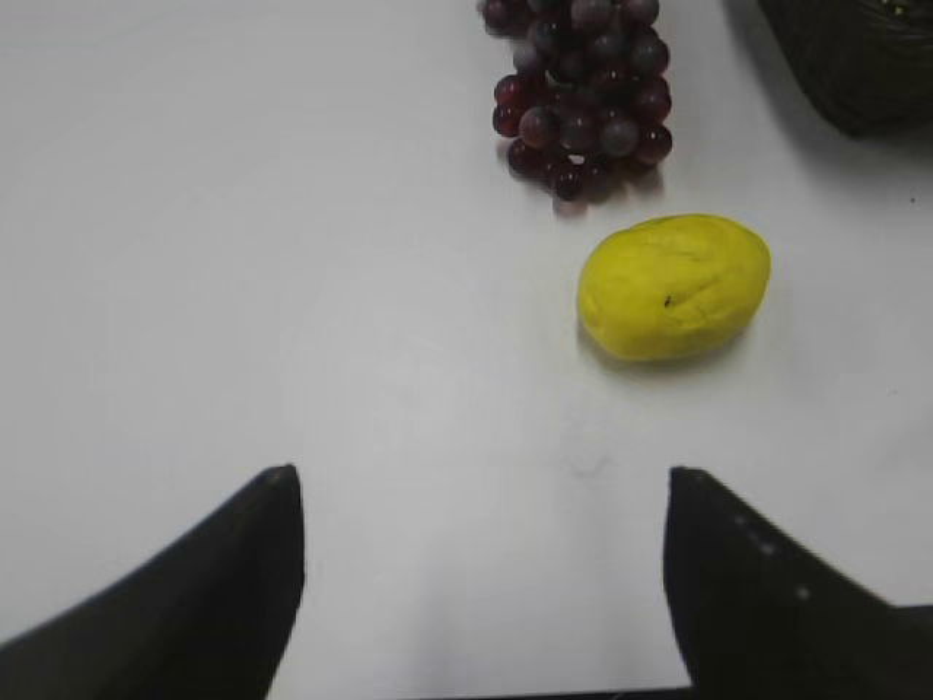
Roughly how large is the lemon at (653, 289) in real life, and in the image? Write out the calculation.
Actual span ≈ 7.9 cm
Edge pixels: (577, 299), (768, 275)
Apparent span = √((768 - 577)² + (299 - 275)²) = 193 px
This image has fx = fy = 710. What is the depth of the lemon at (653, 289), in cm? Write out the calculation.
Distance = focal length × actual span / apparent span = 710 × 7.9 / 193 = 29.1 cm
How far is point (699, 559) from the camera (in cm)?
10.3
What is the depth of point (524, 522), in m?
0.318
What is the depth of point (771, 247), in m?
0.360
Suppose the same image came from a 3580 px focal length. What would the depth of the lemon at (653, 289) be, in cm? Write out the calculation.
Distance = focal length × actual span / apparent span = 3580 × 7.9 / 193 = 146.5 cm
